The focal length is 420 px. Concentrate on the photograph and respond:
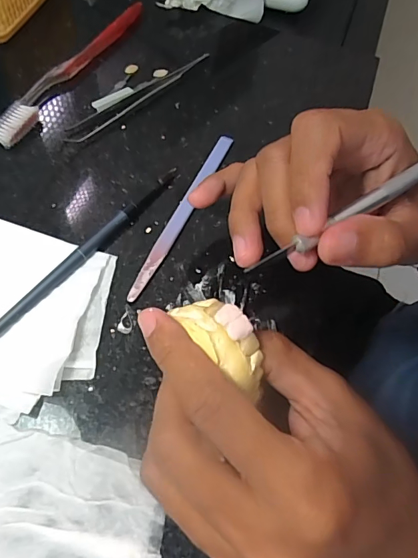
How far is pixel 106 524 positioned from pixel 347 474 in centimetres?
10.6

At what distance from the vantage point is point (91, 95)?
0.969 feet

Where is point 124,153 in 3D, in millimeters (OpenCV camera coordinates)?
(-59, -88, 277)

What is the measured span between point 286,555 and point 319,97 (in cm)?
29.6

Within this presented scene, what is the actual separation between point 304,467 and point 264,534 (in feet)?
0.079

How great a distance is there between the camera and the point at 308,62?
0.336 metres

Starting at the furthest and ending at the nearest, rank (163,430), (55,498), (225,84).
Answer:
(225,84), (55,498), (163,430)

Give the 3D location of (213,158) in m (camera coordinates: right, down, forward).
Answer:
(0.003, -0.085, 0.282)

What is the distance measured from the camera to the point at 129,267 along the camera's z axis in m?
0.245

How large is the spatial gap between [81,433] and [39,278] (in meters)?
0.086

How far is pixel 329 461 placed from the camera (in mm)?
151

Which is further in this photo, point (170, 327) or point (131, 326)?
point (131, 326)

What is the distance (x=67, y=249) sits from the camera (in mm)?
244

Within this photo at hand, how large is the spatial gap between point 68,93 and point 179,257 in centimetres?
16.2

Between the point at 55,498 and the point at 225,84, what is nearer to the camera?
the point at 55,498

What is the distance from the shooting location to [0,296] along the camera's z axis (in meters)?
0.225

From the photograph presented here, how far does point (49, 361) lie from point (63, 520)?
6.6 centimetres

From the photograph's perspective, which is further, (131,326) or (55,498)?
(131,326)

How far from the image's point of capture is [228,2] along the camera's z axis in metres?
0.354

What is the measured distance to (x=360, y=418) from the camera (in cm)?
18.3

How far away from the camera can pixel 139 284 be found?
238 mm

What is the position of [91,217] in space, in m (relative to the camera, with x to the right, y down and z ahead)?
(-0.074, -0.040, 0.256)

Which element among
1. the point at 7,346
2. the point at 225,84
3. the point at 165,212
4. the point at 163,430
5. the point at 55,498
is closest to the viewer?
the point at 163,430
